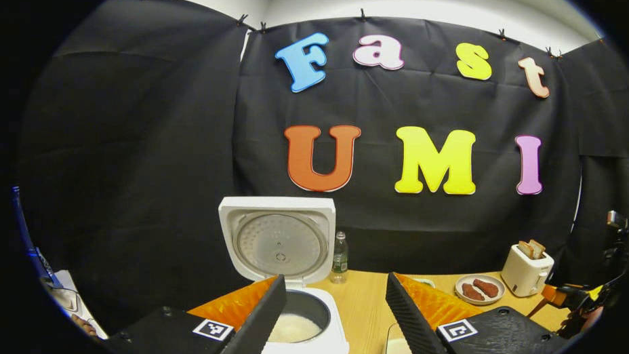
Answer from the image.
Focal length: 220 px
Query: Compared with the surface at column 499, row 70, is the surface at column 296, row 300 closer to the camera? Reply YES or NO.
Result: YES.
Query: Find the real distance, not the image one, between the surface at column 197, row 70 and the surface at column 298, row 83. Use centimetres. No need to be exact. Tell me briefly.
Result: It's about 44 cm.
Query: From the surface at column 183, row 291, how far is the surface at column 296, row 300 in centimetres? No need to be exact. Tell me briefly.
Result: I get 61 cm.
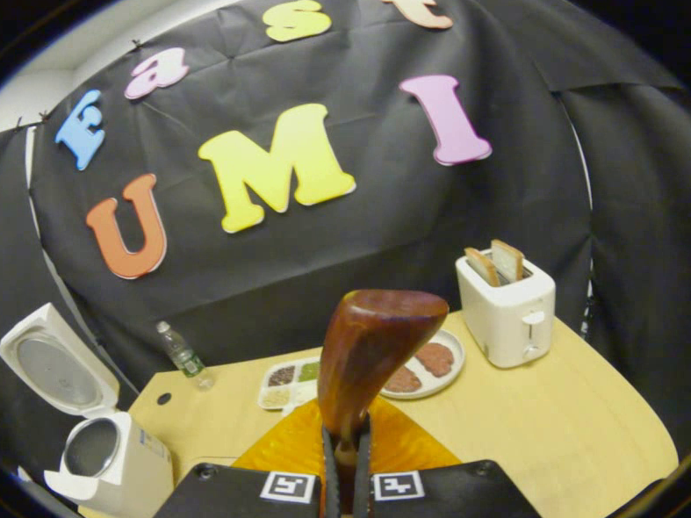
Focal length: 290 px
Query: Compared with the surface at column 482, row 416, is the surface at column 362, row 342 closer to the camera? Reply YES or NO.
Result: YES.
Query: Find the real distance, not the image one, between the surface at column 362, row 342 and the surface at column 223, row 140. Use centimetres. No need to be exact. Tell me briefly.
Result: It's about 75 cm.
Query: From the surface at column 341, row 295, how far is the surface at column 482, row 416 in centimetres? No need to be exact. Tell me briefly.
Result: I get 46 cm.
